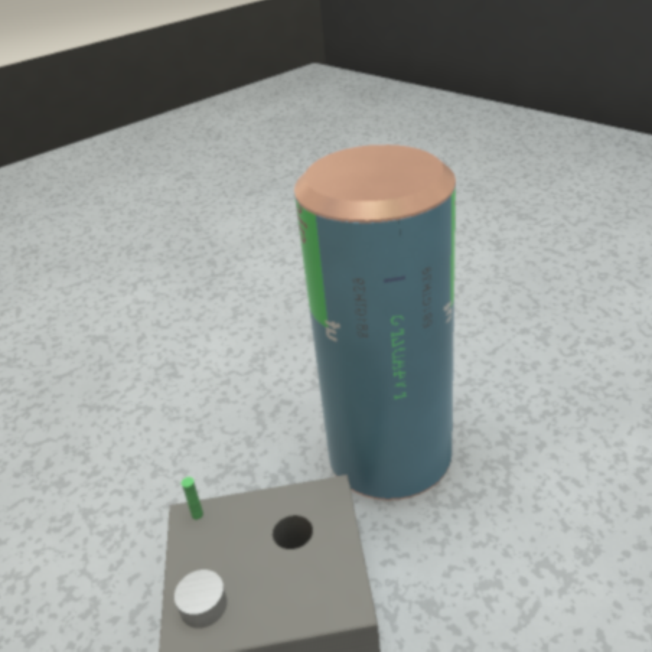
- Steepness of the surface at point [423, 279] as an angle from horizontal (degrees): 90°
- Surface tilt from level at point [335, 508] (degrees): 0°
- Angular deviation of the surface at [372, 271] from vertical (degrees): 0°
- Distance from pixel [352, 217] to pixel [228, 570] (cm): 13 centimetres
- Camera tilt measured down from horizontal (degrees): 36°
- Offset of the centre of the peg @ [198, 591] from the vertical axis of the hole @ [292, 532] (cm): 4 centimetres
